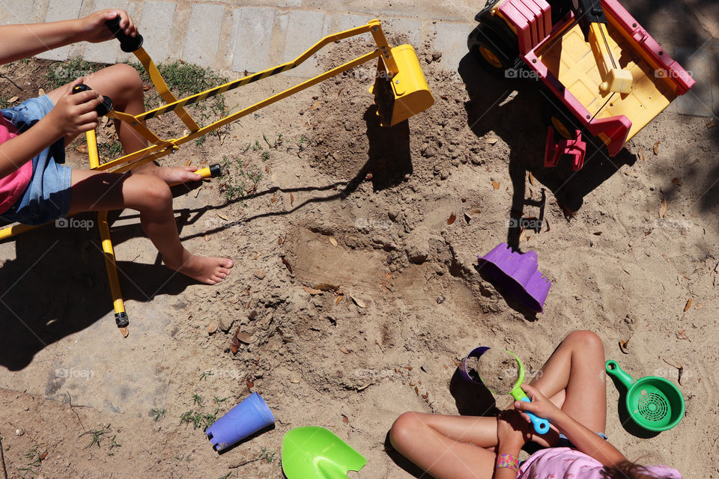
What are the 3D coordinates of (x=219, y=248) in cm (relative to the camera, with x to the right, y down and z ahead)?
(-80, 5, 268)

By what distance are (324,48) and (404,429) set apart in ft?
7.50

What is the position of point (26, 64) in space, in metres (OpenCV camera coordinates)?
(-2.10, -1.10, 2.98)

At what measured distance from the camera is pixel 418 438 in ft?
7.35

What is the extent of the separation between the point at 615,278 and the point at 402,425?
57.9 inches

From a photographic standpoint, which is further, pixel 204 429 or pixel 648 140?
pixel 648 140

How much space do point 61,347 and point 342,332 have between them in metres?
1.51

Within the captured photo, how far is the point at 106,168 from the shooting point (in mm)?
2281

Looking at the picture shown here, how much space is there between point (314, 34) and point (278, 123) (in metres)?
0.70

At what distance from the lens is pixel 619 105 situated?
2613mm

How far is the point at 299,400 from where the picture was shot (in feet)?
8.05

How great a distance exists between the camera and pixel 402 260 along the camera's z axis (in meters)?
2.66

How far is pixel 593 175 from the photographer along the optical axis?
2838 mm

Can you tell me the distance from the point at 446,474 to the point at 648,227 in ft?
6.00

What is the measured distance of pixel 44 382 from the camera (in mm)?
2486

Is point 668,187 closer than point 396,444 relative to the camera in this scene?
No

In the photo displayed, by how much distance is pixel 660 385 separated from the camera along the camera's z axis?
101 inches

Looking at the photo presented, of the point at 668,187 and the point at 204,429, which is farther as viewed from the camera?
the point at 668,187

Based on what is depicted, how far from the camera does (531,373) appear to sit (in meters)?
2.53

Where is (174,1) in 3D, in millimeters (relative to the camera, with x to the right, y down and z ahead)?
(-1223, -1576, 3129)

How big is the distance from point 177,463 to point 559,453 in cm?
183
